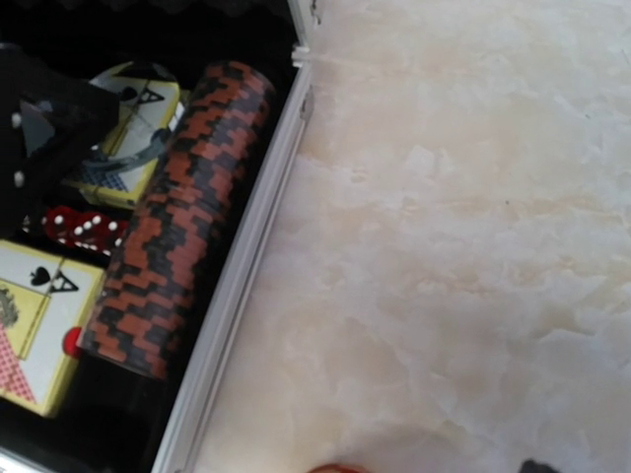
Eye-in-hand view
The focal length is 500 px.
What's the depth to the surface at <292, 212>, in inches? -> Approximately 9.2 inches.
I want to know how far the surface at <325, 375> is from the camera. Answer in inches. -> Approximately 7.9 inches.
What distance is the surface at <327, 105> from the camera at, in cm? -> Approximately 25.9 centimeters.
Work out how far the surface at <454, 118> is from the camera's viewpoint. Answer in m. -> Approximately 0.248 meters.
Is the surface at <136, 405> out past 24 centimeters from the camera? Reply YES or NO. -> NO.
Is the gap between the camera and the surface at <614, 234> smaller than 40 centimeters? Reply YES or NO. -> YES.
